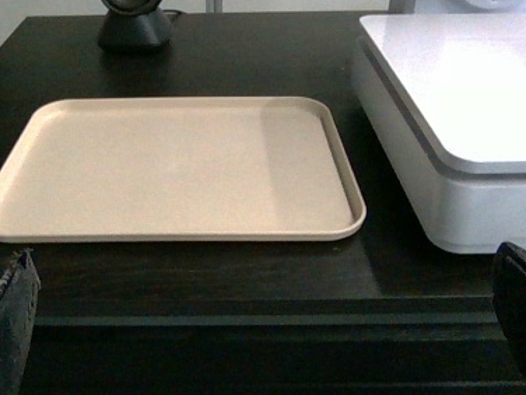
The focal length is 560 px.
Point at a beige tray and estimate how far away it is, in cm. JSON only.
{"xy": [104, 170], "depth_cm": 50.9}
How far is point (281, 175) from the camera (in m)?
0.490
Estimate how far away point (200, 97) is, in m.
0.603
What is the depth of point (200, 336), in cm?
38.8
